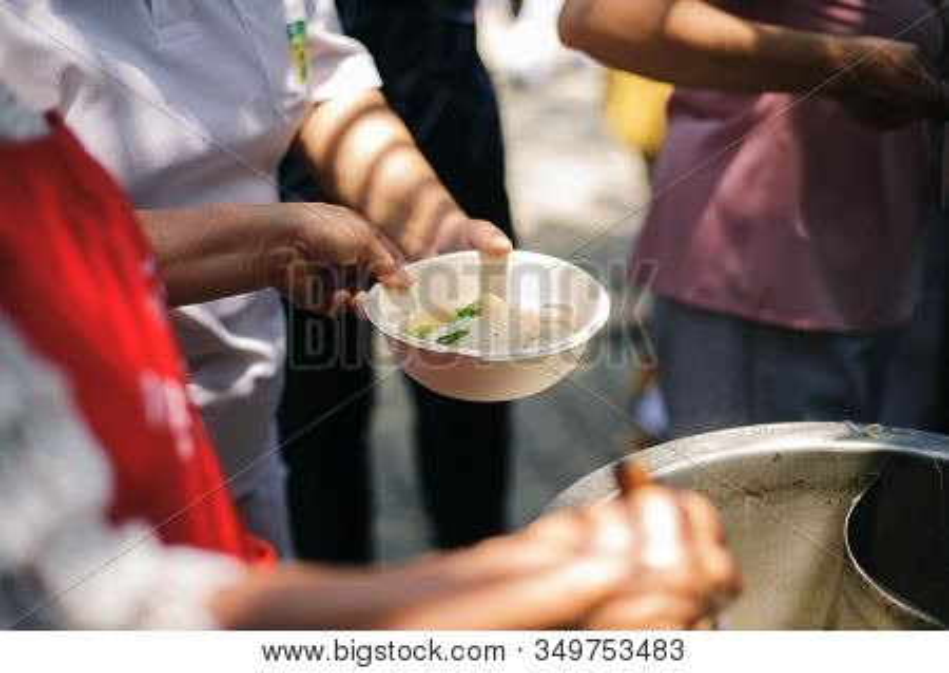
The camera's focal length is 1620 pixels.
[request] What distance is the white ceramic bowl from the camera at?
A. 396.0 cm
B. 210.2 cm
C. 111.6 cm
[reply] C
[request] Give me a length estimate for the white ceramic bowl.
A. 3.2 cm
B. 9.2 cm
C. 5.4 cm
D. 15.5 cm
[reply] D
